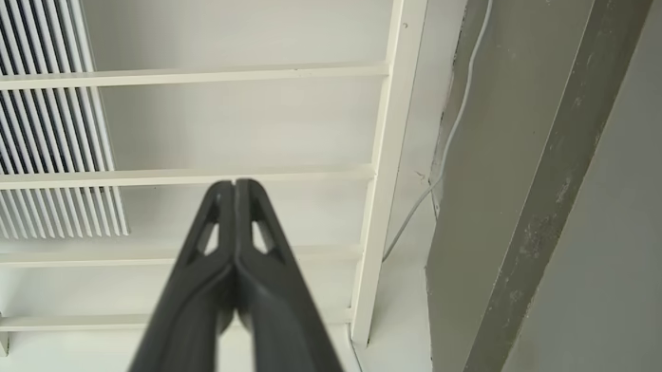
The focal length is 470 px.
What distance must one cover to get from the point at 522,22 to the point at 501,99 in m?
0.123

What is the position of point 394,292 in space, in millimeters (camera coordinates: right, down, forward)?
(138, 243, 1143)

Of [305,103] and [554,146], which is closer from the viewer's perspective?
[554,146]

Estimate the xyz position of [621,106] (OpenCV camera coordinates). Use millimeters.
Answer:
(359, -102, 669)

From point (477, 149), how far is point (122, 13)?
713 mm

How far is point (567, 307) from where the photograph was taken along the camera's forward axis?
80.3 cm

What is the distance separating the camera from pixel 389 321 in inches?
44.49

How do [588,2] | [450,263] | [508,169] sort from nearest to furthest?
[588,2] < [508,169] < [450,263]

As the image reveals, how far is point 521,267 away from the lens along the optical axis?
0.834m

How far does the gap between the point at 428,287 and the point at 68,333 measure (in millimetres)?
851

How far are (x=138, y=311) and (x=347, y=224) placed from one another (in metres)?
0.537

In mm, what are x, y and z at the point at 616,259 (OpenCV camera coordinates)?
(362, 93, 699)

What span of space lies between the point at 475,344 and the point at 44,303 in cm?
91.9

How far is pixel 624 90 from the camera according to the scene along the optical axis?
0.661m

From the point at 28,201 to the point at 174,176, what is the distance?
0.355 metres

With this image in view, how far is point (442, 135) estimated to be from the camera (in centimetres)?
103.1

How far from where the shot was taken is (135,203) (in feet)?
3.383

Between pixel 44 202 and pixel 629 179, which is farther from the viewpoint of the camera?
pixel 44 202

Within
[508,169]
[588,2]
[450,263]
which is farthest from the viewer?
[450,263]

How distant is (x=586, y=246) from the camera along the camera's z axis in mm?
752

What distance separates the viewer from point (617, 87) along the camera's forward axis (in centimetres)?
66.5

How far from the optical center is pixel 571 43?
2.097 ft

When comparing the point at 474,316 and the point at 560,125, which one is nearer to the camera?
the point at 560,125
